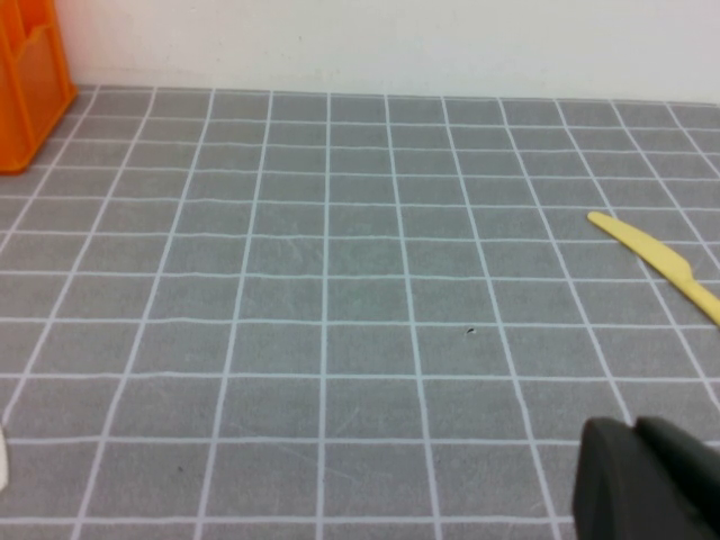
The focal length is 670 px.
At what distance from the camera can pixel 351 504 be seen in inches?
11.22

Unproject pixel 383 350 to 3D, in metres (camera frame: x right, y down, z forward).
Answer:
(0.015, 0.033, 0.353)

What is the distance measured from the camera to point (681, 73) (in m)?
0.572

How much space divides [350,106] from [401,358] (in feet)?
0.944

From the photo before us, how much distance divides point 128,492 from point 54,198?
0.240 meters

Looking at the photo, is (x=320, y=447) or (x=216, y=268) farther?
(x=216, y=268)

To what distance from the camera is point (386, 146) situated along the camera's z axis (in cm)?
51.6

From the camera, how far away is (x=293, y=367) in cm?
34.2

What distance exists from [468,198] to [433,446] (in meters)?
0.210

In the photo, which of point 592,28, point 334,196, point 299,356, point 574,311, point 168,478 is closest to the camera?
point 168,478

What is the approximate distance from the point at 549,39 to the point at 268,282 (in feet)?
1.084

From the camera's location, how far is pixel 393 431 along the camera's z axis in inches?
12.35

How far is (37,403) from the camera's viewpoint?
321 mm

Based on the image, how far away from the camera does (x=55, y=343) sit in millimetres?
350

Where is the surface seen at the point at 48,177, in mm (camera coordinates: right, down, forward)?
(-210, -76, 469)

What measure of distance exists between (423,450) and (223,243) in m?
0.189

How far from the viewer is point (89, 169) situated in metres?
0.478

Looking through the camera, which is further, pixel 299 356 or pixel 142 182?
pixel 142 182

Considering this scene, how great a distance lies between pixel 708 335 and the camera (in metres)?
0.371

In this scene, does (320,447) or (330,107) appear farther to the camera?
(330,107)

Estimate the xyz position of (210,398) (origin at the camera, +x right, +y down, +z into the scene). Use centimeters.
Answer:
(-6.9, 5.3, 32.6)

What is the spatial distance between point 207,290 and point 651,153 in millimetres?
354

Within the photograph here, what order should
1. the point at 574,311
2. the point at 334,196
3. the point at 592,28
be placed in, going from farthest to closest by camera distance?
the point at 592,28 → the point at 334,196 → the point at 574,311
